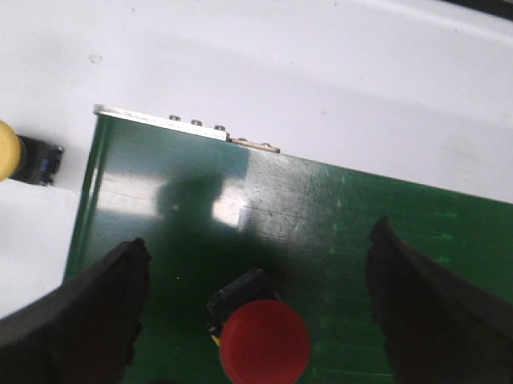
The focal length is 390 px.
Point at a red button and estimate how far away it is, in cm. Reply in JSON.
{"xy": [264, 350], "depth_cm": 15.7}
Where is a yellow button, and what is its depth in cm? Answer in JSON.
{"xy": [10, 142], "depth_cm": 21.5}
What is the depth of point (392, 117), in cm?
33.1
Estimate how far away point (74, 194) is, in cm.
28.9
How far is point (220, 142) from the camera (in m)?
0.240
